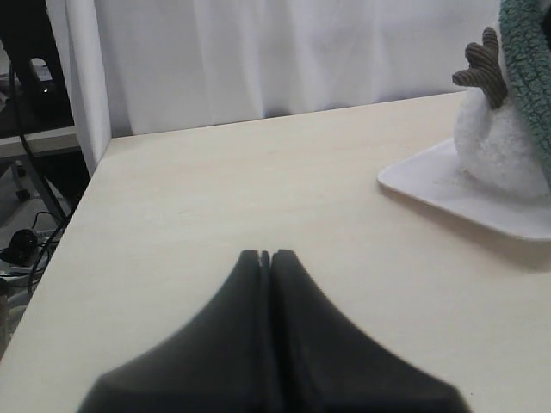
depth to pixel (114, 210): 0.52 metres.
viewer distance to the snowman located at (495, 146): 0.37 metres.
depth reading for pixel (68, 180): 0.82 metres.
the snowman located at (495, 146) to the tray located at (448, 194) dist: 0.08 metres.
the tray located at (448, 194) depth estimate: 0.43 metres.
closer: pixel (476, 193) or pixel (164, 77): Pixel (476, 193).
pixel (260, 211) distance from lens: 0.47 metres.
